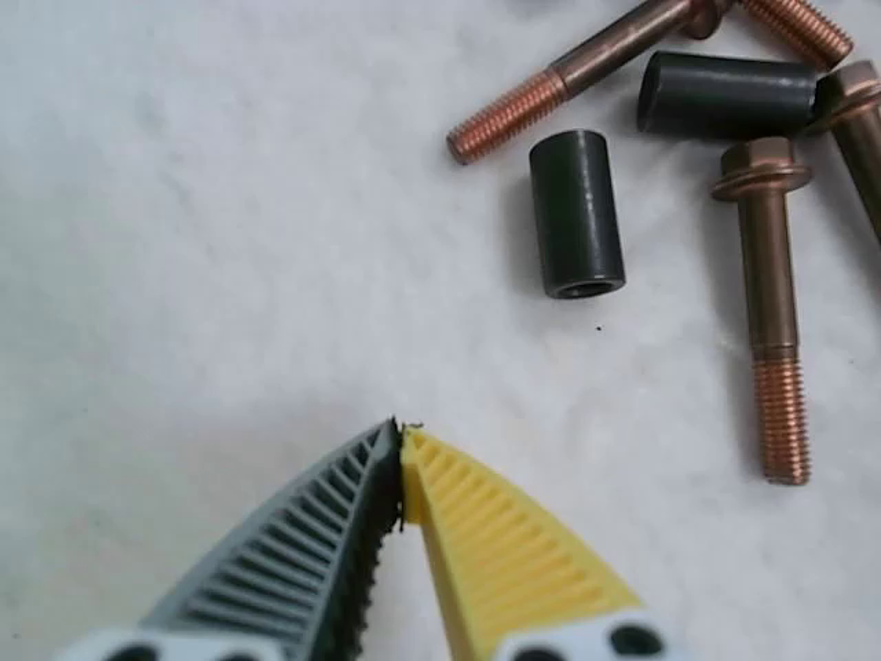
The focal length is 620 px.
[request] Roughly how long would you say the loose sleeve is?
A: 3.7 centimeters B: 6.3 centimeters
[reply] A: 3.7 centimeters
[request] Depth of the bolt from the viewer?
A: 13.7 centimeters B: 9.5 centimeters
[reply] A: 13.7 centimeters
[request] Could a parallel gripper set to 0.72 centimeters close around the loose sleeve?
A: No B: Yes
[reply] A: No
